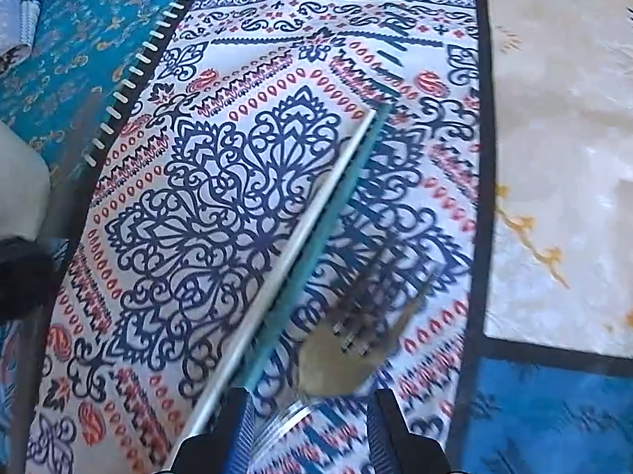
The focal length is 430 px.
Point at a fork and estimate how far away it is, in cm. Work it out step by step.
Pixel: (354, 337)
Opposite edges: (308, 335), (365, 381)
Size in pixels = sqrt((365 - 308)^2 + (381 - 335)^2) = 73 px
Real size: about 2.4 cm
Depth = focal length * real size / size in pixels = 430 * 2.4 / 73 = 14.1 cm
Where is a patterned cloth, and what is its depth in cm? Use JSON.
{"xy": [594, 149], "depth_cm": 13.8}
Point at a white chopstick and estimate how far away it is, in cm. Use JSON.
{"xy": [238, 344], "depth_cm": 14.8}
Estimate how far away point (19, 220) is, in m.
0.171
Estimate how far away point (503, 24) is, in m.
0.165
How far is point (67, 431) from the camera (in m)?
0.153
